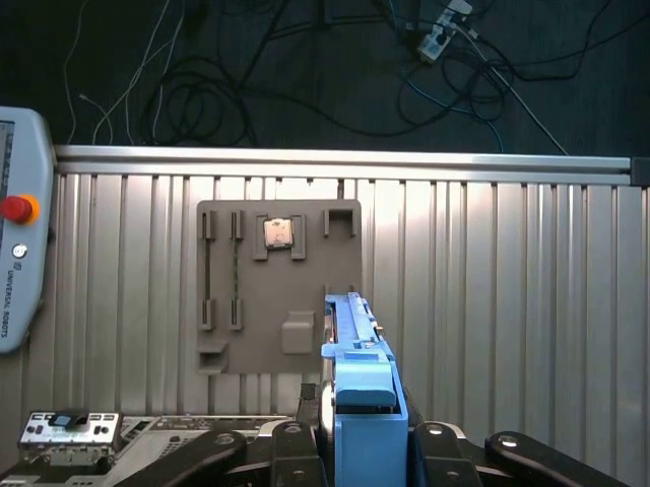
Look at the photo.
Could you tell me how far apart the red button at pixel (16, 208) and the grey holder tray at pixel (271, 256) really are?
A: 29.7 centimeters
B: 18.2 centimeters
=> A
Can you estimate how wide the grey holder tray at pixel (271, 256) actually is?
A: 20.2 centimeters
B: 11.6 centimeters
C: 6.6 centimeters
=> A
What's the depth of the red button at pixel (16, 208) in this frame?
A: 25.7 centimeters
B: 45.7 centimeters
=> B
